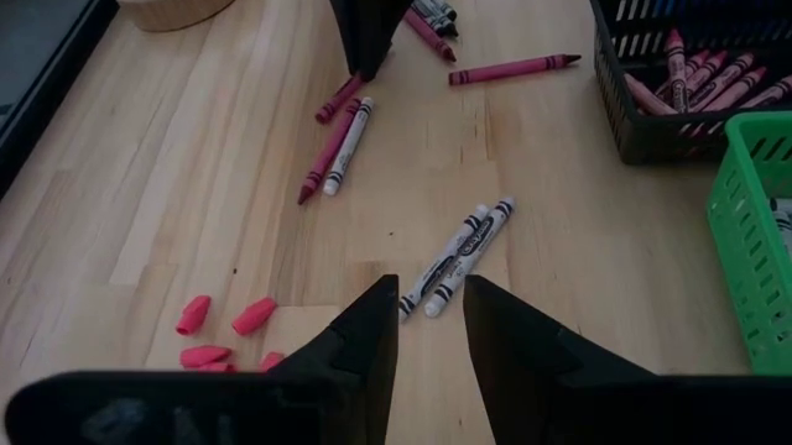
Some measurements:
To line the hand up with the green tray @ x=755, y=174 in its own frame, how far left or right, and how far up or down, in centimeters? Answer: right by 13.2, up by 2.1
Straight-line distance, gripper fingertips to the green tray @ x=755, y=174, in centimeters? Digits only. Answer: 14.6
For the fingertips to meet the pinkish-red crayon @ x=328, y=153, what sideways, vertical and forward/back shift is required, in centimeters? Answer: left by 5.9, up by 0.8, forward by 17.8
